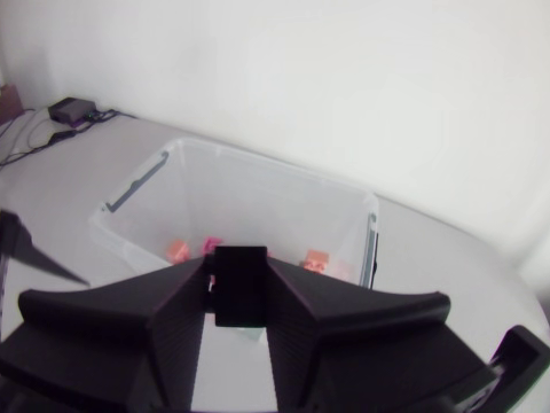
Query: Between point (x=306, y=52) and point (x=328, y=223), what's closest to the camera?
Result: point (x=328, y=223)
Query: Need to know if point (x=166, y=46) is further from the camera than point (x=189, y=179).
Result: Yes.
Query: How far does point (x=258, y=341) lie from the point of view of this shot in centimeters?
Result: 32.5
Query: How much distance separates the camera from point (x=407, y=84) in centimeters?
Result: 40.9
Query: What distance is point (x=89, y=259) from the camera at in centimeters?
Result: 36.7
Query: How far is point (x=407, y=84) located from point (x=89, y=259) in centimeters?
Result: 66.3
